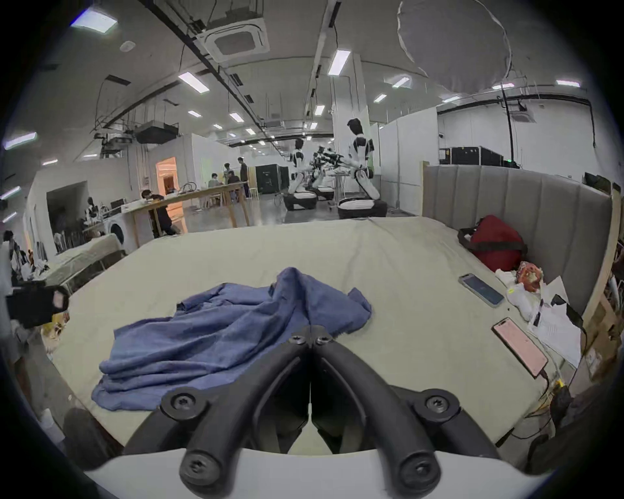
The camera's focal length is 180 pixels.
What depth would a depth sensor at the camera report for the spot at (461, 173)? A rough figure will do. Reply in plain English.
0.7 m or so.

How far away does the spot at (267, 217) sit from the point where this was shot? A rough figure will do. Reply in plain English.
It's 3.7 m away.

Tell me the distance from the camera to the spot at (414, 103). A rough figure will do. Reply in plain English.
Depth: 6.0 m.

